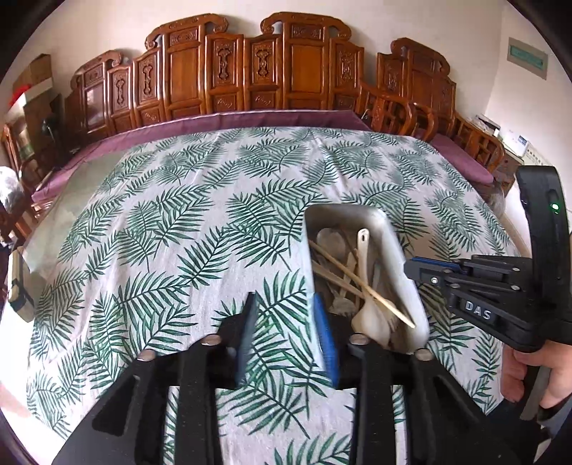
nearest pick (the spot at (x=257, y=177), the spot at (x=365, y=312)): the spot at (x=365, y=312)
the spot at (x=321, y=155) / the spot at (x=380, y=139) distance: 280 mm
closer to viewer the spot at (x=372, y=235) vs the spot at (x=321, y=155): the spot at (x=372, y=235)
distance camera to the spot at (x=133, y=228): 329 mm
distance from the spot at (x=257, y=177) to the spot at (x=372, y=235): 249 mm
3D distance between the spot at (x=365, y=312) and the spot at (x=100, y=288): 378 mm
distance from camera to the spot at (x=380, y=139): 616 mm
